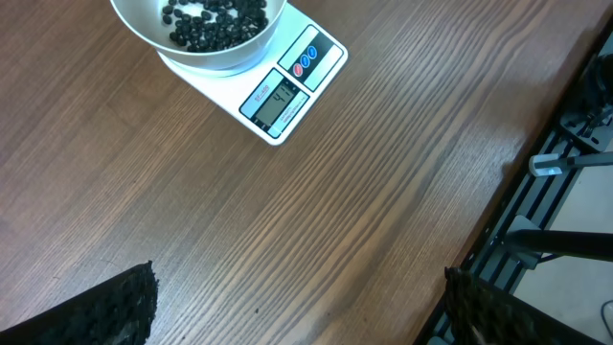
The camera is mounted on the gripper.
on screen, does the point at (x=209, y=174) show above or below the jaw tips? above
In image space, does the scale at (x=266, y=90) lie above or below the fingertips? above
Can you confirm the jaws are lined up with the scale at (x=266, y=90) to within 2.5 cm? nope
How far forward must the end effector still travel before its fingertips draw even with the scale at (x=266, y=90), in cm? 29.2 cm
